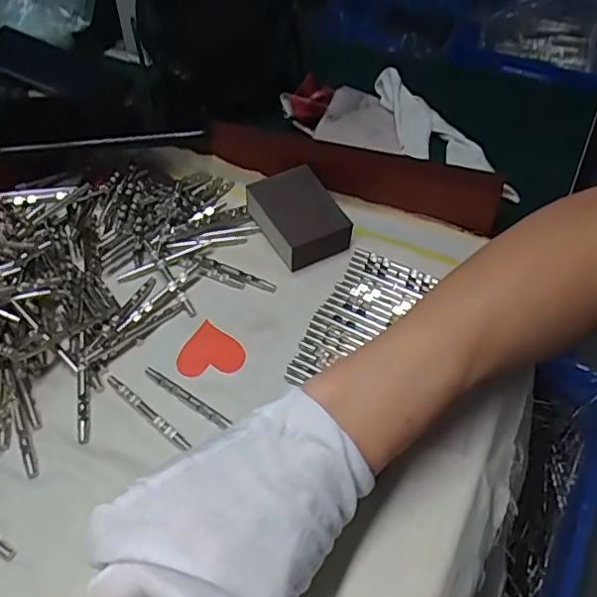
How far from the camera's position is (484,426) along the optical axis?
307mm

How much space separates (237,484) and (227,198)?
0.256 meters

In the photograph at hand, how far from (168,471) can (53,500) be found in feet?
0.340

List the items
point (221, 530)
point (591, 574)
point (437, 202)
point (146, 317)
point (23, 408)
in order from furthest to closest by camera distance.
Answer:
point (591, 574) > point (437, 202) > point (146, 317) > point (23, 408) > point (221, 530)

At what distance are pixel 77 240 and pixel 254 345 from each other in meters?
0.158

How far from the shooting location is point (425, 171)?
1.319 feet

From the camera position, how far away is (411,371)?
25.6 cm

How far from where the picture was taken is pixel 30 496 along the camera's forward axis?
0.283m

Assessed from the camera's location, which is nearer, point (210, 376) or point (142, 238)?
point (210, 376)

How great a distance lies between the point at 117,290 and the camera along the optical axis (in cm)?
37.3

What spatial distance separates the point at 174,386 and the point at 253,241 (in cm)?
12.8

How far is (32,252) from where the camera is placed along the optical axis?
0.368 metres

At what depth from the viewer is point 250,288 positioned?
375 mm

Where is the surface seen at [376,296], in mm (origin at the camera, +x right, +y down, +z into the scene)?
(50, -2, 364)

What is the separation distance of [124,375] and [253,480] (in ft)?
0.468

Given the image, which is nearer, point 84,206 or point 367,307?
point 367,307

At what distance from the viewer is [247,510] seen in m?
0.207

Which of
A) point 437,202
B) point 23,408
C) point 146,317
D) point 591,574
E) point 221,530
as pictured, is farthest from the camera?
point 591,574

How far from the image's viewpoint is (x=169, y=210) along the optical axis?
0.409 m

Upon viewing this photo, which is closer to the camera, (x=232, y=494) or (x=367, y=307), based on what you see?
(x=232, y=494)

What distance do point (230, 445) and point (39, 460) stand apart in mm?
131

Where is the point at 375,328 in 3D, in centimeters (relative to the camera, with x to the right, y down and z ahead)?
(4.7, 1.9, 34.7)

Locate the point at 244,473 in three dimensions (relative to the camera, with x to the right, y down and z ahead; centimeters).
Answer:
(-2.1, 6.7, 21.8)
